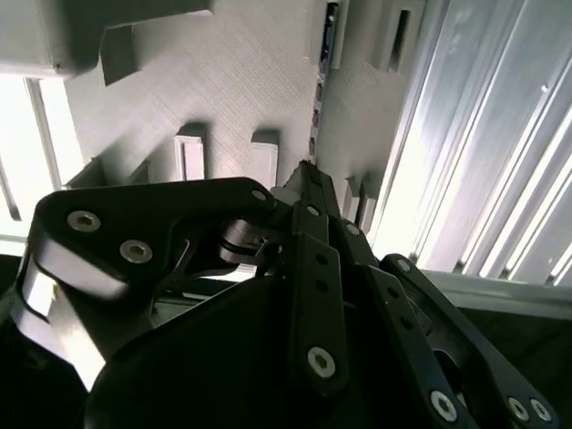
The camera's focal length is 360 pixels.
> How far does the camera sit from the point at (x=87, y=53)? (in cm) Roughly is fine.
About 9cm.
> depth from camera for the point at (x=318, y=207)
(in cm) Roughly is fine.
About 13cm.
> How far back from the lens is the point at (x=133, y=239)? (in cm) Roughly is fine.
About 8cm.
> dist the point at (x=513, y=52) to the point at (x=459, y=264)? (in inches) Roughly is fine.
About 6in.
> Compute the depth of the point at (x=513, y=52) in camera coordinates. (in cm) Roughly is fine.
About 20cm.
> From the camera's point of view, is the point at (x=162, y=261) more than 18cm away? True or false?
False.
